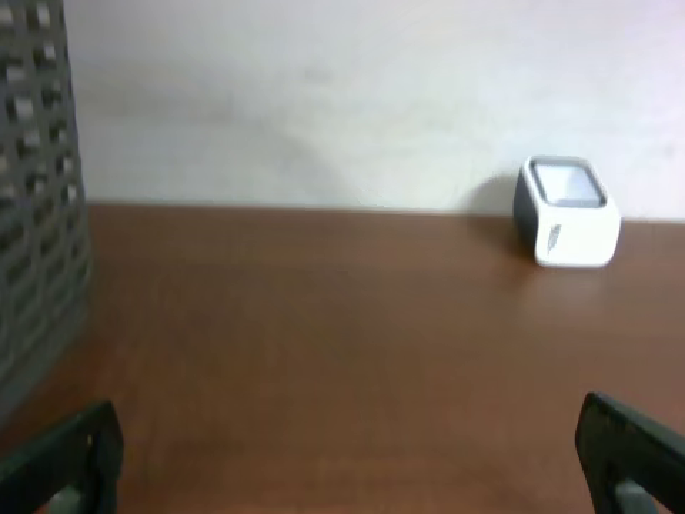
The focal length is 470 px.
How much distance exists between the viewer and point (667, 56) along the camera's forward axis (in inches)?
20.96

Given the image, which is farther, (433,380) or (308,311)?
(308,311)

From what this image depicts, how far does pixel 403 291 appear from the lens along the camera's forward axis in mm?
464

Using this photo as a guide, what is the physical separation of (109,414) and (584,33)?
61.2cm

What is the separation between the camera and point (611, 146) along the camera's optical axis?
0.586 m

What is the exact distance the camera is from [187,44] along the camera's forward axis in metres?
0.546

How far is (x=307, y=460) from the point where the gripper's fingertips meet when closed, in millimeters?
219

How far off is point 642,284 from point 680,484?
50.6cm

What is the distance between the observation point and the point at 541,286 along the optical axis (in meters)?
0.478

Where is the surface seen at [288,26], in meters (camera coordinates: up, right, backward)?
(0.266, -0.062, -0.533)

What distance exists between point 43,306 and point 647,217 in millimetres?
706

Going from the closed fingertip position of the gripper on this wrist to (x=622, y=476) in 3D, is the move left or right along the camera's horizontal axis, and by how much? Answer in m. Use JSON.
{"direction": "right", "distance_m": 0.046}

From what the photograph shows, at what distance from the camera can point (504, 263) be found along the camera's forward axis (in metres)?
0.519

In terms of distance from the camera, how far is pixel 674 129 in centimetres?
57.3

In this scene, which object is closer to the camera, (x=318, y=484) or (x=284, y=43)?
(x=318, y=484)

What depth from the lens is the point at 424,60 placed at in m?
0.545

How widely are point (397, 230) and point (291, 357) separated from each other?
264 mm

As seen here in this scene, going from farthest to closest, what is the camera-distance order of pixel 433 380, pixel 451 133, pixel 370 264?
pixel 451 133, pixel 370 264, pixel 433 380

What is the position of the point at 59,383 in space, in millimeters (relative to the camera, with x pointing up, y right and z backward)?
(-93, -209, -343)

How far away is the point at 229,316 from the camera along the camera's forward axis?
420mm

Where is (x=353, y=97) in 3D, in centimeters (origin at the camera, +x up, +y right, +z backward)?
(19.5, 1.3, -56.8)

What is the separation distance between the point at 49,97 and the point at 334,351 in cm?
26.2

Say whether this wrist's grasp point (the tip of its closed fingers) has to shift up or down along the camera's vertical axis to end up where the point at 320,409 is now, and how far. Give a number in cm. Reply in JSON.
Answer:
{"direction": "down", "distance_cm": 7.4}

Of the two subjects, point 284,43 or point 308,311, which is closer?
point 308,311

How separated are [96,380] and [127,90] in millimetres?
381

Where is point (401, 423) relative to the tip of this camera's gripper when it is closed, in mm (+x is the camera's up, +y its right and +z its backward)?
(-81, 40, -223)

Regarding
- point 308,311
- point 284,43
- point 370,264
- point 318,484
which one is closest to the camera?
point 318,484
